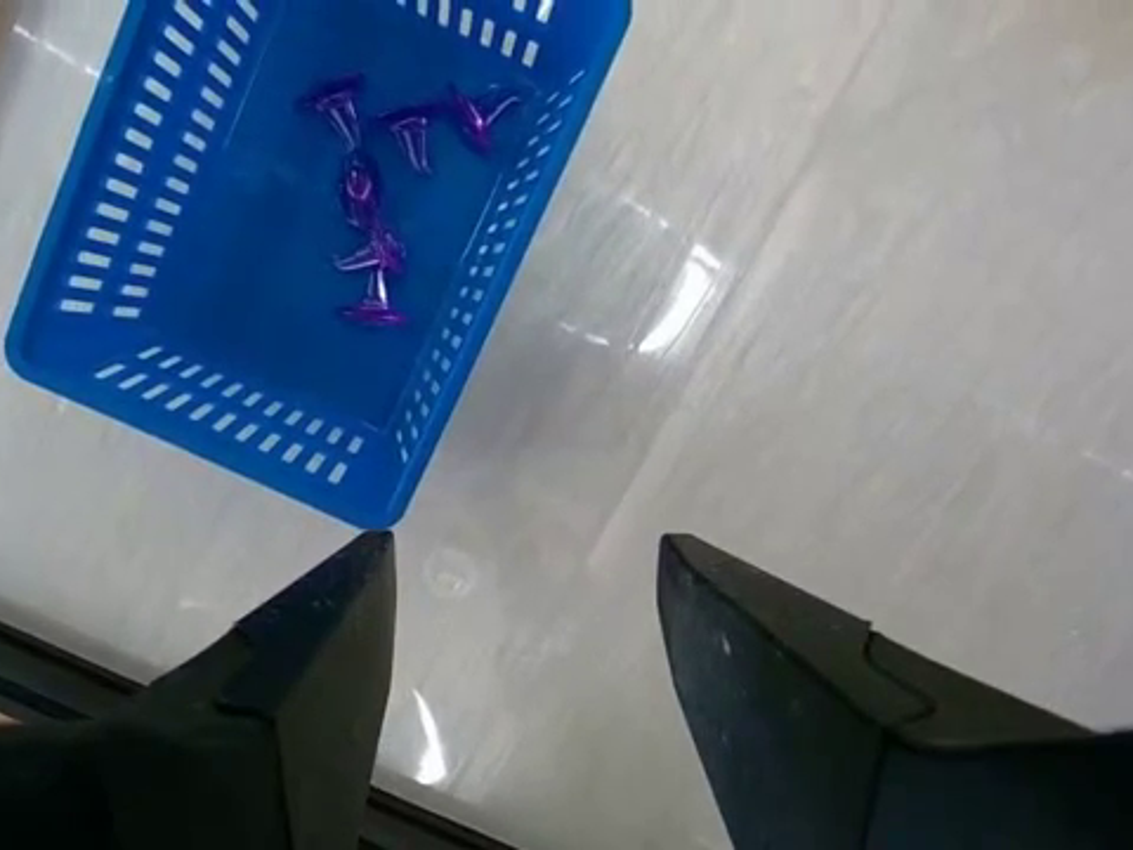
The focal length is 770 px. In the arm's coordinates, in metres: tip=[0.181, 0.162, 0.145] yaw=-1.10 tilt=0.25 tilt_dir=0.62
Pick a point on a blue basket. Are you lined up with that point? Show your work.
Blue basket: pixel (182, 331)
Going straight down, the gripper lands at: (508, 441)
Offset right in the image: about -0.105 m
Offset up in the image: about 0.038 m
Image right, in the arm's axes = (cos(yaw), sin(yaw)) = (cos(-1.10), sin(-1.10)) = (0.454, -0.891)
Image up, in the arm's axes = (-sin(yaw), cos(yaw)) = (0.891, 0.454)
Move = offset right * image right + offset up * image up = -0.105 * (0.454, -0.891) + 0.038 * (0.891, 0.454) = (-0.014, 0.111) m
New position = tip + move = (0.181, 0.162) + (-0.014, 0.111) = (0.167, 0.273) m
Distance to move = sqrt((-0.014)^2 + 0.111^2) = 0.112 m
Lined up (within 0.02 m)? 0.112 >= 0.02, so no
